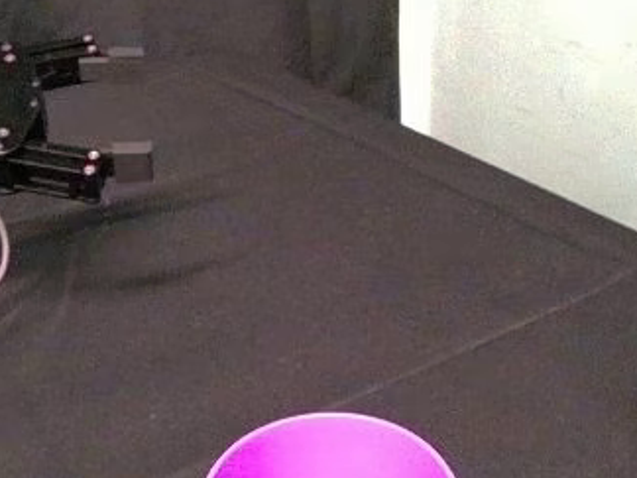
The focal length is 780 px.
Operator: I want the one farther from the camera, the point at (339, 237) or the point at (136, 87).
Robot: The point at (136, 87).
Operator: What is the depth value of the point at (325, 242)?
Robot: About 47.1 centimeters.
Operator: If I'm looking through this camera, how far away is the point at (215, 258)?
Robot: About 45.8 centimeters.
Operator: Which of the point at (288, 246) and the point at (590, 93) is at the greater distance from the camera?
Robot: The point at (590, 93).
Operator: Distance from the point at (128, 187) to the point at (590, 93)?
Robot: About 51.1 centimeters.
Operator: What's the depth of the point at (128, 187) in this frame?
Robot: About 55.5 centimeters.
